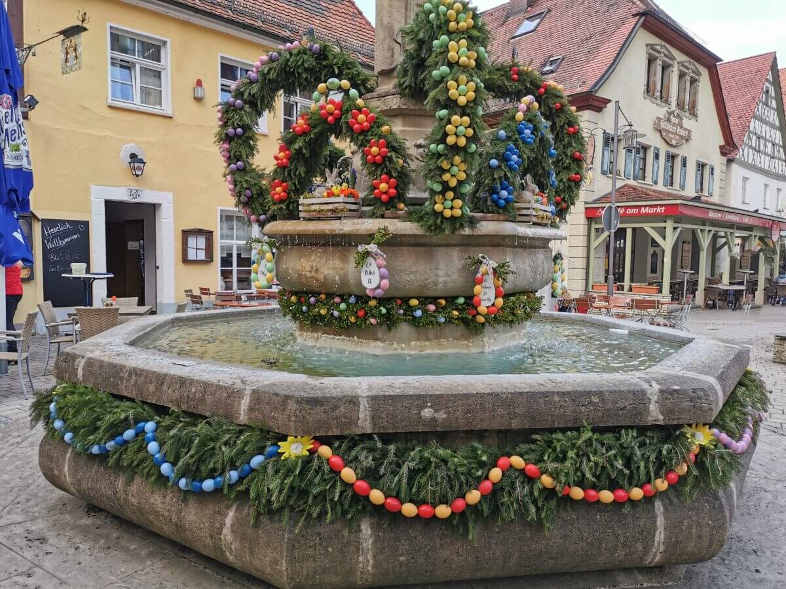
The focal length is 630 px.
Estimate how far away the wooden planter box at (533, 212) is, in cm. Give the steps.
Opposite edges: (515, 211), (552, 215)
Physical size ≈ 26.4 cm
Size in pixels = √((552 − 515)² + (215 − 211)²) = 37 px
Distance = focal length × physical size ÷ size in pixels = 630 × 26.4 ÷ 37 = 449.5 cm
